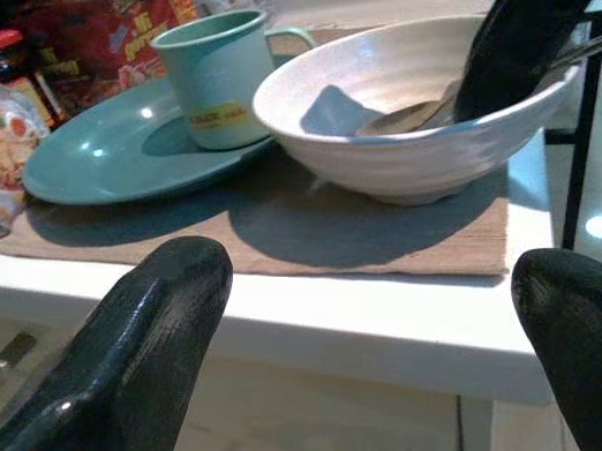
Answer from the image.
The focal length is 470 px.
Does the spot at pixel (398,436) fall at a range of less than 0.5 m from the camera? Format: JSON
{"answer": true}
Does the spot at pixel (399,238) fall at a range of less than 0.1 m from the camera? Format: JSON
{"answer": false}
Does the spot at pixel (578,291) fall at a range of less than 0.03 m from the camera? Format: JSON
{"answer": false}
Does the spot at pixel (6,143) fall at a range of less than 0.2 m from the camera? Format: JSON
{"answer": false}
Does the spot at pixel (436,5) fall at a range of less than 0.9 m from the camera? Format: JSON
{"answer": true}
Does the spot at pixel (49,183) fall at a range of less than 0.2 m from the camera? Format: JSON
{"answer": false}
